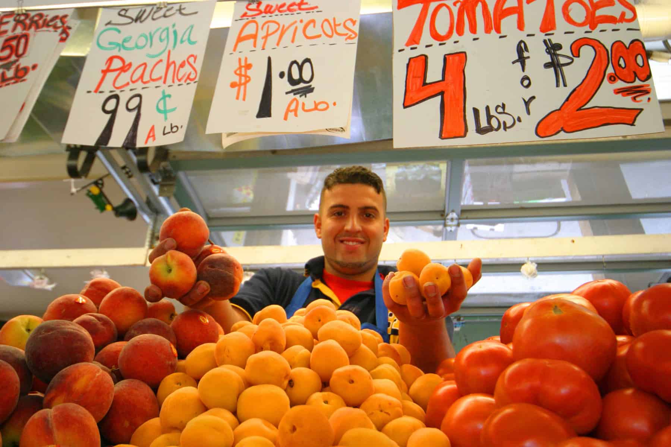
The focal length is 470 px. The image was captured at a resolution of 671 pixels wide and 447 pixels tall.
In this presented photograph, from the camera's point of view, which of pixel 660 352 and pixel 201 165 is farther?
pixel 201 165

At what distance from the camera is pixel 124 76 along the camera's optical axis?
4.65 ft

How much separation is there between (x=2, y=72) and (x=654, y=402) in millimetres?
1845

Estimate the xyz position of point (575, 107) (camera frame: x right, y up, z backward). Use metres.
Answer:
(0.55, 0.27, -1.08)

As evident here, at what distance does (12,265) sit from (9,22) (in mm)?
1767

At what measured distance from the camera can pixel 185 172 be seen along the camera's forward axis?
2.54m

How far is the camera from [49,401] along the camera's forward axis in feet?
2.33

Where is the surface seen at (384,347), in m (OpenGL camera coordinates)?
(0.11, -0.27, -1.02)

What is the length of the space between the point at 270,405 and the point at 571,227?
8.98 feet

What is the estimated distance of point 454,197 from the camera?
264 centimetres

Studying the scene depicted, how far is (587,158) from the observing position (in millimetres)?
2352

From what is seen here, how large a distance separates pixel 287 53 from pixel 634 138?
1734 mm

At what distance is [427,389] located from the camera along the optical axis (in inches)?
35.4

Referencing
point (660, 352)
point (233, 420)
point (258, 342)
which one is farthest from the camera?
point (258, 342)

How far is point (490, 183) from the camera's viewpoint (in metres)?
2.57

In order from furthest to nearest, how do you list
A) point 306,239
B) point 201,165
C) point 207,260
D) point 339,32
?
point 306,239
point 201,165
point 339,32
point 207,260

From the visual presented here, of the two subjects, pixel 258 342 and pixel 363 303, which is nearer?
pixel 258 342

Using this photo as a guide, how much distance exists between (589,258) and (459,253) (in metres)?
0.93

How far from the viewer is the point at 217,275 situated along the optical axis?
1001 mm

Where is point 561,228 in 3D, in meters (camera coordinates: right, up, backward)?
(1.42, -0.03, -2.95)

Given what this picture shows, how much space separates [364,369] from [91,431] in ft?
1.37

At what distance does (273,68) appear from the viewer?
131 centimetres

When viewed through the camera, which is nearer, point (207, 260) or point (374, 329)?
point (207, 260)
